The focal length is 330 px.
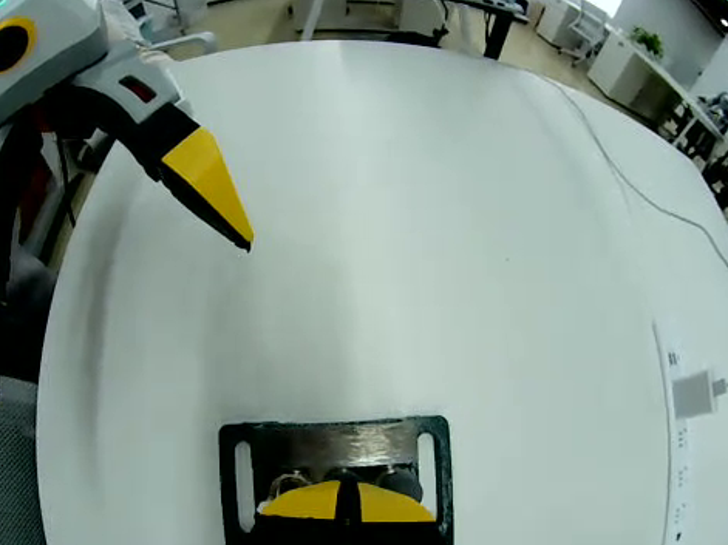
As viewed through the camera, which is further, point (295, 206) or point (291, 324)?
point (295, 206)

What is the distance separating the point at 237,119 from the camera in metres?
0.294

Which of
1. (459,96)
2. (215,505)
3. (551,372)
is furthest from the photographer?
(459,96)

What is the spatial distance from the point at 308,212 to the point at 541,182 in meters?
0.232

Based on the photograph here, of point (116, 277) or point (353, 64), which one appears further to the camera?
point (353, 64)

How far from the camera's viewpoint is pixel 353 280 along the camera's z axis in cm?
21.9

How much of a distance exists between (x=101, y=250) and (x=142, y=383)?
0.130 m

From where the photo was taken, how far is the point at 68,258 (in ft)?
0.686

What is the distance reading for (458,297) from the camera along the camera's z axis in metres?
0.221

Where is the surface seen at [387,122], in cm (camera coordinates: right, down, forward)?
(2.5, -15.0, 30.3)

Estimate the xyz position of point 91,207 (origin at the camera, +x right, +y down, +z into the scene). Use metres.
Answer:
(-0.259, -0.079, 0.236)

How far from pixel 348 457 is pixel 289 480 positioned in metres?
0.029

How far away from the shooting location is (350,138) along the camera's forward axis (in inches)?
11.29

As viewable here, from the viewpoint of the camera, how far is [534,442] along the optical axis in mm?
178

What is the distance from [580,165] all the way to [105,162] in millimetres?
539

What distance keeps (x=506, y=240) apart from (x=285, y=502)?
0.242 meters

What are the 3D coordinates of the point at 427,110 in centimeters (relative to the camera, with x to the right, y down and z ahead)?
(7.0, -17.8, 32.2)

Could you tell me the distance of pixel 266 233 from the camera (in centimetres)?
23.0

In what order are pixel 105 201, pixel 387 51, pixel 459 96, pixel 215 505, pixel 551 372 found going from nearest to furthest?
pixel 215 505, pixel 551 372, pixel 105 201, pixel 459 96, pixel 387 51

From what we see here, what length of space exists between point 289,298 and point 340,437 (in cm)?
10.2

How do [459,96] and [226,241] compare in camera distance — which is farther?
[459,96]

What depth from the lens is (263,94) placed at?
1.042ft

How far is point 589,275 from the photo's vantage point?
0.812 feet
